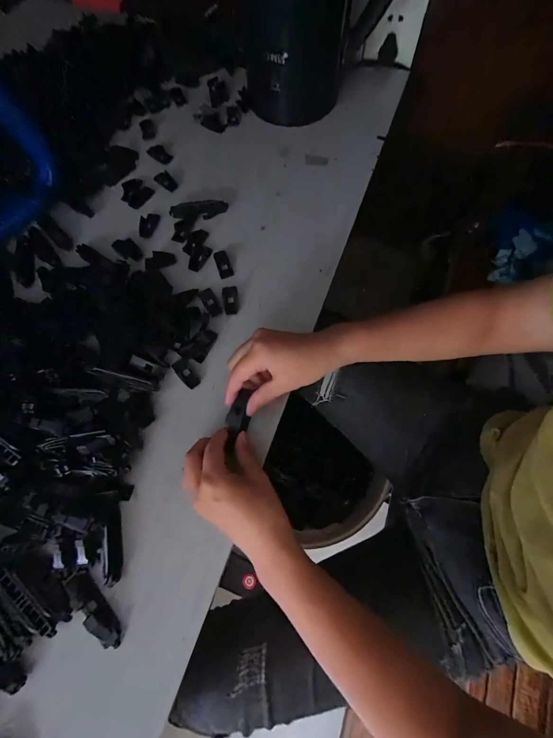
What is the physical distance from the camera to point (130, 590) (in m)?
0.30

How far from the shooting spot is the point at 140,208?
1.478 ft

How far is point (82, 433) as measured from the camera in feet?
1.04

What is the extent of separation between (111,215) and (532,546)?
0.61m

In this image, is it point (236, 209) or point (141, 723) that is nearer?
point (141, 723)

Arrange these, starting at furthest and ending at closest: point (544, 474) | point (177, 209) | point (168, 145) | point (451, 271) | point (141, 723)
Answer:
point (451, 271) → point (168, 145) → point (177, 209) → point (141, 723) → point (544, 474)

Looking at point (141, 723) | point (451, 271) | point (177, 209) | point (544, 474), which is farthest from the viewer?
point (451, 271)

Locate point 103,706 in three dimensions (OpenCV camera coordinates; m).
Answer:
(-0.157, 0.307, 0.280)

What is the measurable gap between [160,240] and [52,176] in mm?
189

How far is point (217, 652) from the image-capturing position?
12.69 inches

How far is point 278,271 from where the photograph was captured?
16.45 inches

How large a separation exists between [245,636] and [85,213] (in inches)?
23.31

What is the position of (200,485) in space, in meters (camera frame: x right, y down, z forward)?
(-0.067, 0.102, 0.271)

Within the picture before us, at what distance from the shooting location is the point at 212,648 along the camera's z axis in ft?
1.07

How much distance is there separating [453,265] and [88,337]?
28.75 inches

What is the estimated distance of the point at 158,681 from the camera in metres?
0.28

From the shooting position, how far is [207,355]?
379mm

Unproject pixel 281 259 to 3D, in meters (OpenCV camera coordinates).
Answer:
(0.007, -0.151, 0.423)

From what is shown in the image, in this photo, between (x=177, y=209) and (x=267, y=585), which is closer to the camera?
(x=267, y=585)

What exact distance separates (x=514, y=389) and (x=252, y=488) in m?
0.45

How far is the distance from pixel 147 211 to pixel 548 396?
65.0 cm

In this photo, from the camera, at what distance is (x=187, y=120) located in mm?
516

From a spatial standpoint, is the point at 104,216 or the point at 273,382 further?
the point at 104,216
